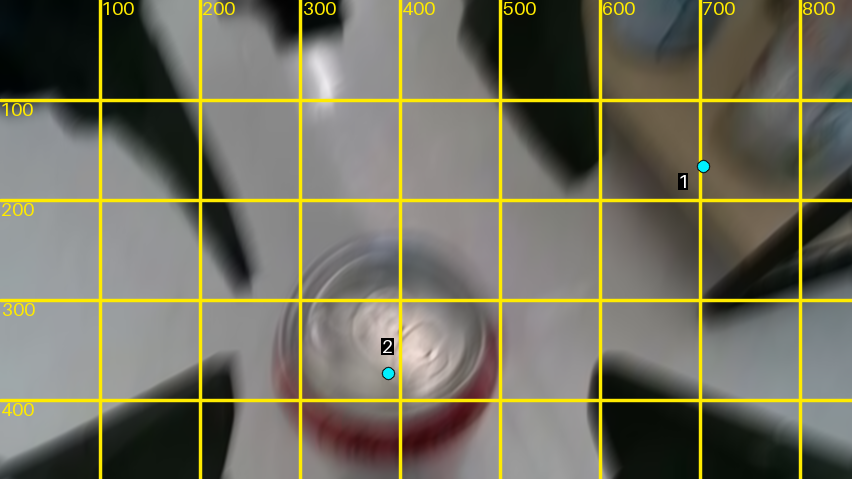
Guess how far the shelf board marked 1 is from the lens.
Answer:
9.9 inches.
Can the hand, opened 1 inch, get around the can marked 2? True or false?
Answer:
False.
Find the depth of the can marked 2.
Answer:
5.3 inches.
